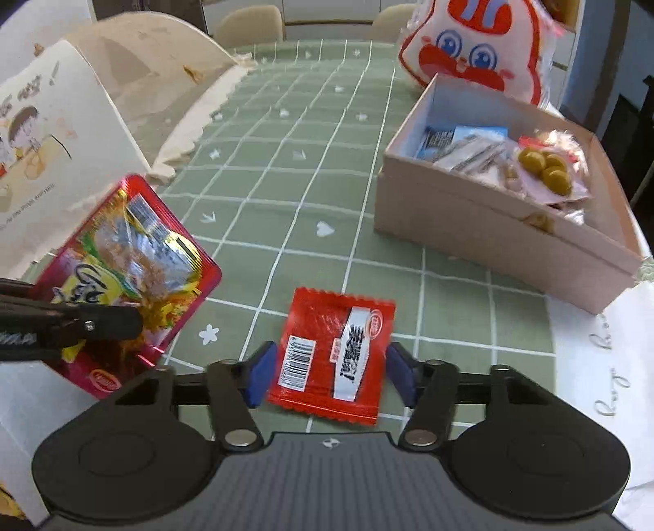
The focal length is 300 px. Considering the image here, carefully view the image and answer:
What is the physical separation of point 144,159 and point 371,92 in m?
0.319

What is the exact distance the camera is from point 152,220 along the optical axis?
159mm

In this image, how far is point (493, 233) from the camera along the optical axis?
6.93 inches

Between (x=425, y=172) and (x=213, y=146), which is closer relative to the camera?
(x=425, y=172)

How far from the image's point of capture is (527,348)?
0.539 ft

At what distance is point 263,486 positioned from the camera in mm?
43

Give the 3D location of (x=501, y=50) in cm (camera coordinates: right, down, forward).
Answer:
(20.4, -27.2, 24.7)

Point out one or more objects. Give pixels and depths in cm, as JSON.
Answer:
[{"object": "flat red packet", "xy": [333, 353], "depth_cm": 14.4}, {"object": "rabbit cushion", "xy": [474, 44], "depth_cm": 26.2}]

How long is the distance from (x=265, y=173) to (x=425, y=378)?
0.243 m

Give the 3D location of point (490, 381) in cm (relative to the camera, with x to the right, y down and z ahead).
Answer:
(4.7, 3.1, 7.8)

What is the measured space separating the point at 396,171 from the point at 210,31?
5.082 ft

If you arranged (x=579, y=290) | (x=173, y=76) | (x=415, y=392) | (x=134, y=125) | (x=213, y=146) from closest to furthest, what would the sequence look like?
(x=415, y=392) < (x=579, y=290) < (x=213, y=146) < (x=173, y=76) < (x=134, y=125)

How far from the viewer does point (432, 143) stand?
26.1 centimetres

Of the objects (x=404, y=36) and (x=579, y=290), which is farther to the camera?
(x=404, y=36)

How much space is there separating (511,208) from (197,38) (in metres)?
0.618

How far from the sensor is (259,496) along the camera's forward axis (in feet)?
0.134

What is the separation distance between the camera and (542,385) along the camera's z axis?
5.87 inches

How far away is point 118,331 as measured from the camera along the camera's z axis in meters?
0.131
